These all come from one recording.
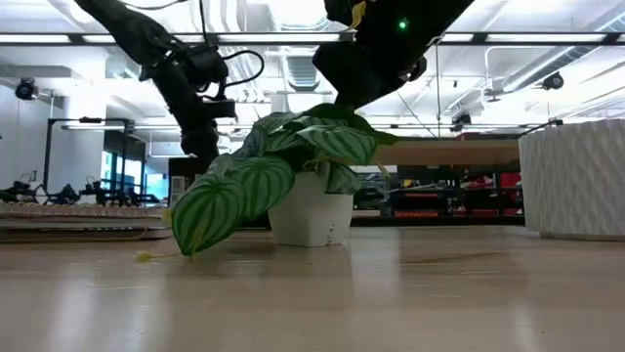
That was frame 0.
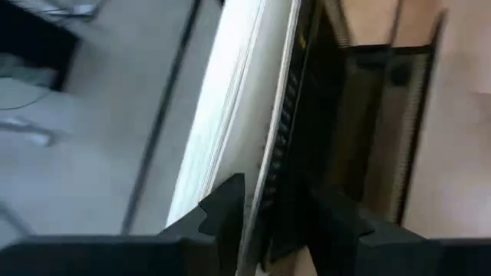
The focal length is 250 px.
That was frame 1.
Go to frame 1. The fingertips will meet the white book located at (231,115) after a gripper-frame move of 0.7 in left, 1.2 in up and 0.2 in forward.
